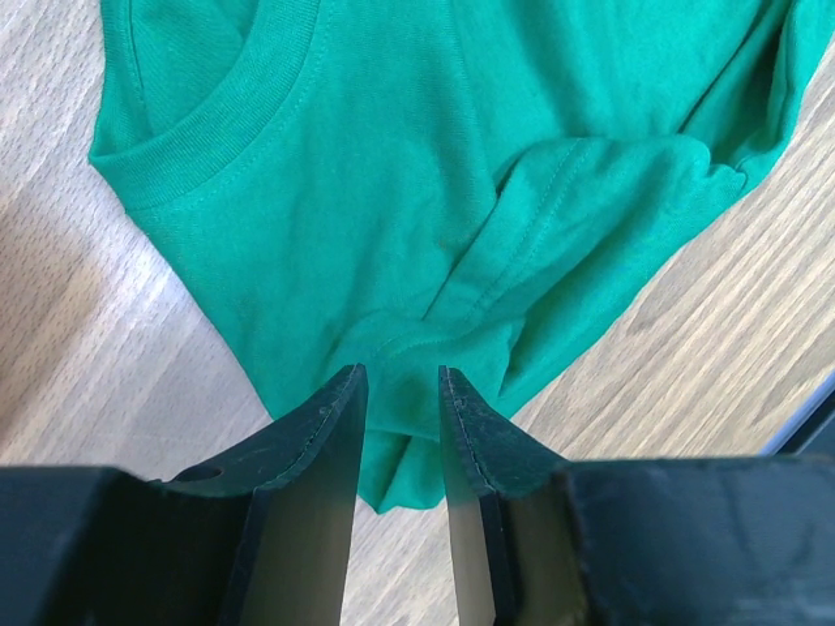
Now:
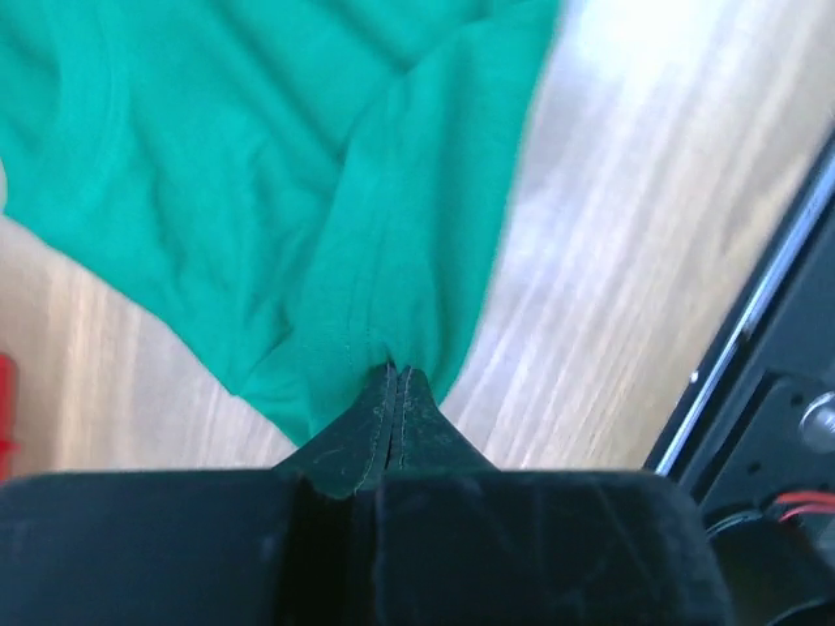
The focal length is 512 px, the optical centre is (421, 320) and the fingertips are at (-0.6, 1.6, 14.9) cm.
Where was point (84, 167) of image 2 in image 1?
[234, 148]
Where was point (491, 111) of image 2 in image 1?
[655, 229]
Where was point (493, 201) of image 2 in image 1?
[608, 307]
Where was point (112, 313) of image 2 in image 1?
[159, 312]
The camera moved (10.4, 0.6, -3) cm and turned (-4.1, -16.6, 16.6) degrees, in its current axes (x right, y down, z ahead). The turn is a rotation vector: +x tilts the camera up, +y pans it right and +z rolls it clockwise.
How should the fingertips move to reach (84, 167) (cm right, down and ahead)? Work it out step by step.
Match in image 1: (234, 148)
Lens distortion: small
With the camera's turn undone = (234, 148) rotated by (4.1, 16.6, -16.6) degrees = (342, 158)
Parallax in x = 342 − 84 = 258 px
Pixels from centre = 342 − 421 = -79 px
Depth = (focal length × move right − pixels from centre × move ahead) ÷ parallax = (512 × 10.4 − (-79) × (-3)) ÷ 258 = (5324.8 − 237) ÷ 258 = 5087.8 ÷ 258 = 19.7 cm
Right of the camera ≈ -13.1 cm
Down from the camera ≈ -6.0 cm
Offset = (right, down, depth) − fingertips = (-13.1, -6.0, 19.7) − (-0.6, 1.6, 14.9) = (-12.5, -7.6, 4.8) cm
Between the fingers? no
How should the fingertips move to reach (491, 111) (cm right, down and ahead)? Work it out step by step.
Match in image 1: (655, 229)
Lens distortion: small
With the camera's turn undone = (655, 229) rotated by (4.1, 16.6, -16.6) degrees = (821, 67)
Parallax in x = 821 − 491 = 330 px
Pixels from centre = 821 − 421 = 400 px
Depth = (focal length × move right − pixels from centre × move ahead) ÷ parallax = (512 × 10.4 − 400 × (-3)) ÷ 330 = (5324.8 − (-1200)) ÷ 330 = 6524.8 ÷ 330 = 19.8 cm
Right of the camera = (x − centre x) × depth ÷ focal length = (491 − 421) × 19.8 ÷ 512 = 2.7 cm
Down from the camera = (y − centre y) × depth ÷ focal length = (111 − 320) × 19.8 ÷ 512 = -8.1 cm
Offset = (right, down, depth) − fingertips = (2.7, -8.1, 19.8) − (-0.6, 1.6, 14.9) = (3.3, -9.7, 4.9) cm
Between the fingers? no
